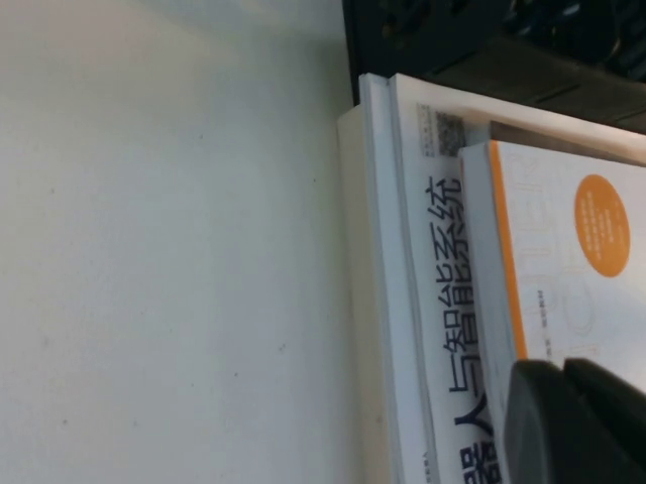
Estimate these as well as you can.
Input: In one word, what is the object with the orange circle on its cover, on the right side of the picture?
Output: Book
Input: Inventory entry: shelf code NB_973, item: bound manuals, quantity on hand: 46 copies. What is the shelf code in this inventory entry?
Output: The shelf code is NB_973.
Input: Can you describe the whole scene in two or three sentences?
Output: A plain, pale surface with small specks fills the left side of the view. On the right are several light-coloured books or booklets, one with large Chinese characters and another with an orange edge and an orange circle. Dark objects show at the top right and bottom right.
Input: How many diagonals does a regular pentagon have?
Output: Five diagonals
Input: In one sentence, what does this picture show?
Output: A few books or booklets lie stacked on a pale surface, with dark objects at the upper right and lower right edges.
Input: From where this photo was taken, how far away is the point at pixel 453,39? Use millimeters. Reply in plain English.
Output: About 287 mm from the camera.
